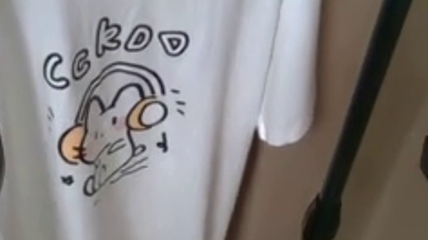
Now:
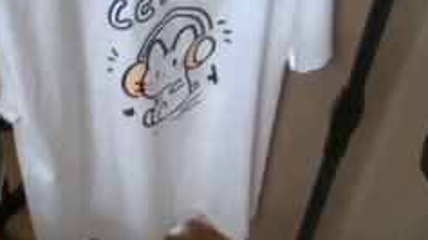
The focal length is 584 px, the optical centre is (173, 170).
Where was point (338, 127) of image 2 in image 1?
[311, 238]
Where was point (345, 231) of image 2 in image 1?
out of view
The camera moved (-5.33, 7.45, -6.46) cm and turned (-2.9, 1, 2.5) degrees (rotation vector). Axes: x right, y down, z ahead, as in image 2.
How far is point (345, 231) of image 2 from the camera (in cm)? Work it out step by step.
Same point in image 1: out of view, so can't triangulate
Estimated depth ≈ 115.8 cm
